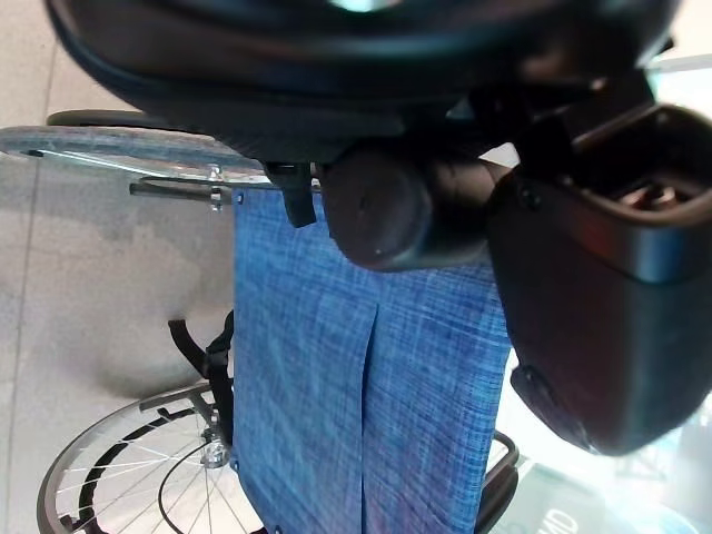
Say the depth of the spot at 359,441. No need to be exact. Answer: 0.28 m
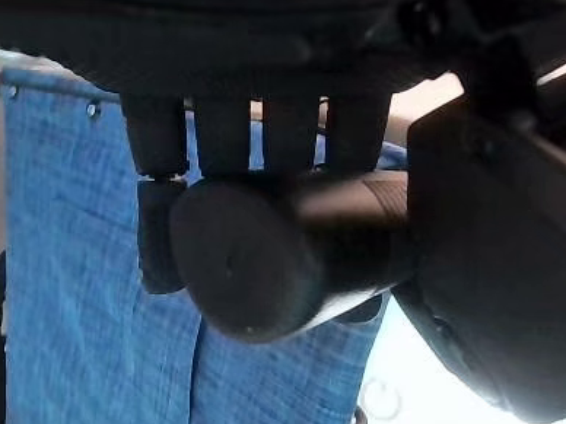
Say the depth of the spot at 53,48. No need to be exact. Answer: 0.06 m
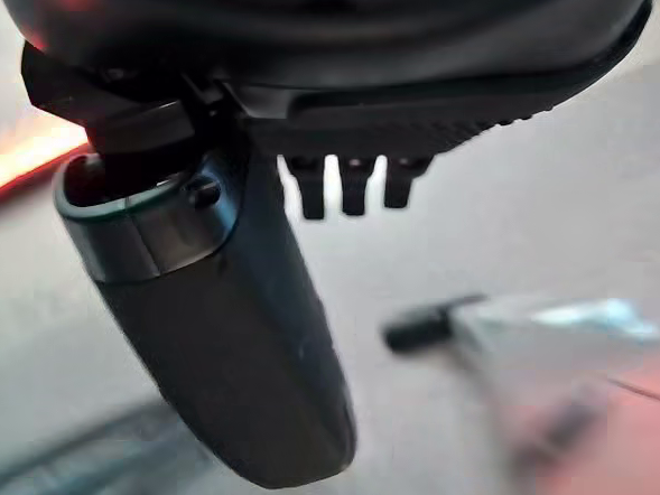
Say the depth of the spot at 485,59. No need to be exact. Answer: 0.06 m
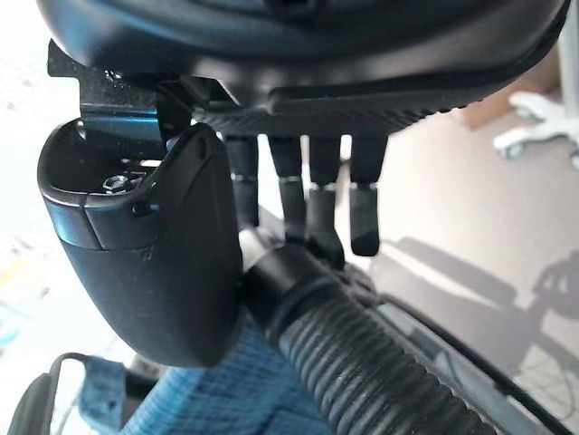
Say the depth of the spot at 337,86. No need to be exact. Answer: 0.05 m
